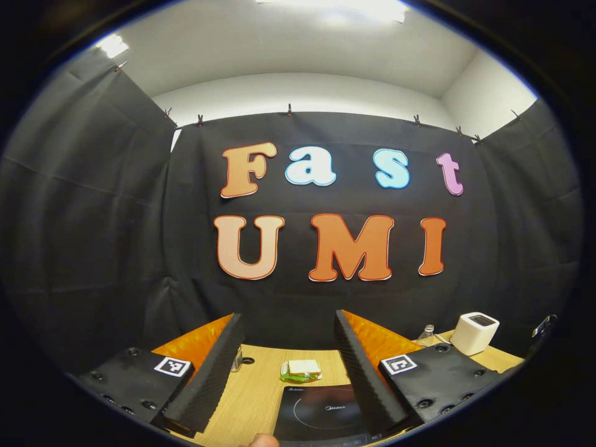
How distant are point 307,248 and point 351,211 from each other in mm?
242

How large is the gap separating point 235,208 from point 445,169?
1047 millimetres

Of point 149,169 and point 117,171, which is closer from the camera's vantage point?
point 117,171

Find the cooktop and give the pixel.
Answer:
(320,416)

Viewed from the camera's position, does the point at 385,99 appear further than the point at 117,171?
Yes

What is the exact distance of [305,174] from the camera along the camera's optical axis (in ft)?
2.668

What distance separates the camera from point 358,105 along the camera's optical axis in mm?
1363

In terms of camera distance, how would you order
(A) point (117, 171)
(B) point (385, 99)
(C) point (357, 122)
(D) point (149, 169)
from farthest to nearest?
(B) point (385, 99), (C) point (357, 122), (D) point (149, 169), (A) point (117, 171)

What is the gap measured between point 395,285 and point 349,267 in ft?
0.747

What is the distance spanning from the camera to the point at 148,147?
0.636m

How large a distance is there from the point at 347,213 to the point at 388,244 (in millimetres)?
225

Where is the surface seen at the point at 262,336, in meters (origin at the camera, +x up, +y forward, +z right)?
(-0.560, 0.728, -0.145)

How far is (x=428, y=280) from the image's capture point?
0.688 m

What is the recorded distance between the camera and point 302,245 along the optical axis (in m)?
0.769

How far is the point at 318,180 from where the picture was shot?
2.638 ft

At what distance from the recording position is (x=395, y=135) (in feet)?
2.655

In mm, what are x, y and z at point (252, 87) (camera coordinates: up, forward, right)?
(1596, 1556, -431)

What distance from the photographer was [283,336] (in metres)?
0.722
